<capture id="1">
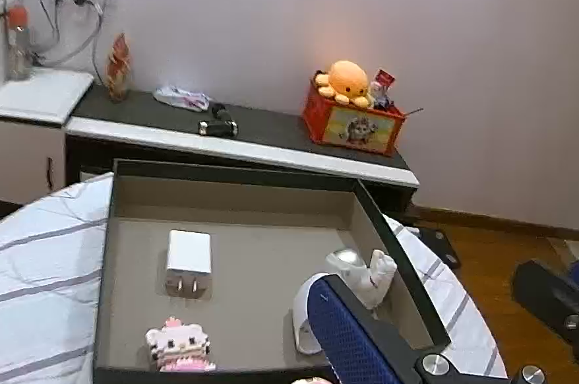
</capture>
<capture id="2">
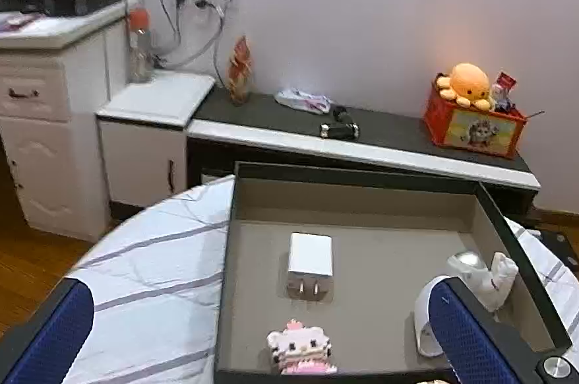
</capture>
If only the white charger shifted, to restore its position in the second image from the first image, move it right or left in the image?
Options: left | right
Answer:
right
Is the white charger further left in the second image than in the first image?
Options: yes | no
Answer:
no
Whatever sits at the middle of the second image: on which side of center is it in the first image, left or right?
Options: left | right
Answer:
left
